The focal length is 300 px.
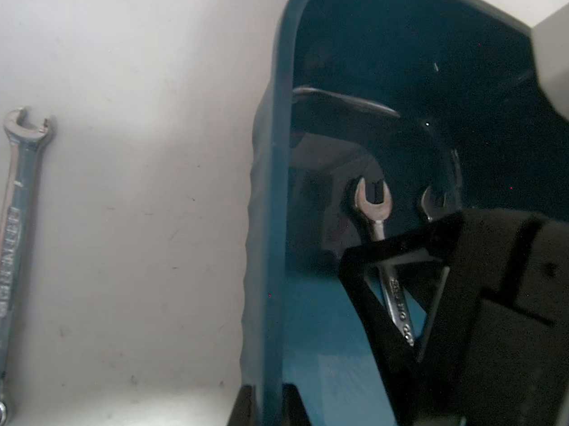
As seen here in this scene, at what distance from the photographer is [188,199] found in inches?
5.31

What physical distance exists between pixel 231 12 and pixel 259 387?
0.532 ft

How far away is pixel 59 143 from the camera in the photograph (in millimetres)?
118

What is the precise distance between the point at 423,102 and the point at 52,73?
0.608ft

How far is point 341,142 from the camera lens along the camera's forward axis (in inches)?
6.52

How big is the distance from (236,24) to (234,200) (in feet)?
0.283

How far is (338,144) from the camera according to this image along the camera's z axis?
0.539 feet

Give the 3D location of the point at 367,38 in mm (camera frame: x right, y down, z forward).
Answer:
(37, -73, 140)

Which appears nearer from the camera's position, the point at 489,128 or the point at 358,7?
the point at 358,7

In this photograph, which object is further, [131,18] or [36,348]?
[131,18]

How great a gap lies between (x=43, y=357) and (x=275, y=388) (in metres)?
0.093

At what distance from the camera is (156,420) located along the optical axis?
11.7cm

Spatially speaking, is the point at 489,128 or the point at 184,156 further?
the point at 489,128

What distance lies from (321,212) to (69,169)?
0.366 feet

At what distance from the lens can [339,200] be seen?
15.9 centimetres

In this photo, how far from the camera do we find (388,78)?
0.166 m

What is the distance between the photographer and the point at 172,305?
12.6 cm

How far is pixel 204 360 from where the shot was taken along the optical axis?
128 millimetres

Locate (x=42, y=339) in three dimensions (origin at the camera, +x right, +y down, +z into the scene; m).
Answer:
(-0.090, 0.044, 0.106)

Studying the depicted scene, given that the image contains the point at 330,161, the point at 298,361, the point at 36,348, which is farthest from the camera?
the point at 330,161

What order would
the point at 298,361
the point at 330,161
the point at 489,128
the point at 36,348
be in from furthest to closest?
the point at 489,128
the point at 330,161
the point at 298,361
the point at 36,348

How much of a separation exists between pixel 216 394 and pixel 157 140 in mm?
108

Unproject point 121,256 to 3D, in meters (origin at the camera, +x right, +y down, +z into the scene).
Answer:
(-0.067, 0.017, 0.121)
